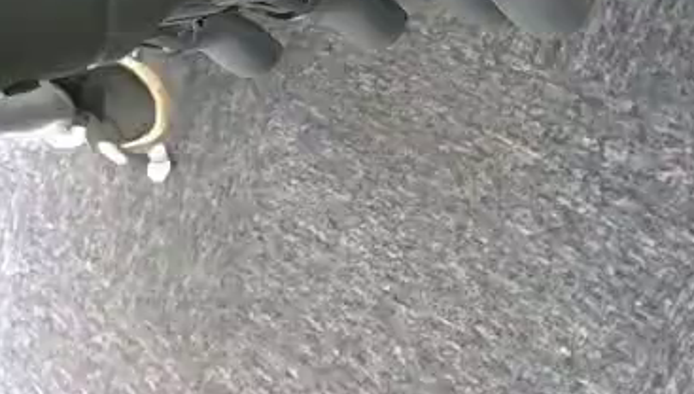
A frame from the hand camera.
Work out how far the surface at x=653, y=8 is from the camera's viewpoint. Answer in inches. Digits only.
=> 25.0
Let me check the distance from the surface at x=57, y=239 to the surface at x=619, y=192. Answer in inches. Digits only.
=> 32.0
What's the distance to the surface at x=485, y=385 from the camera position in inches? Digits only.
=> 27.5
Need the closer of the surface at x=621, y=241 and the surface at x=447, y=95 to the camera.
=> surface at x=621, y=241
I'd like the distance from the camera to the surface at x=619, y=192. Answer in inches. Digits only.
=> 25.2
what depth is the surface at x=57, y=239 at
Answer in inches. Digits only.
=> 45.4
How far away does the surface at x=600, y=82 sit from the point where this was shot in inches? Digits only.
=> 25.9
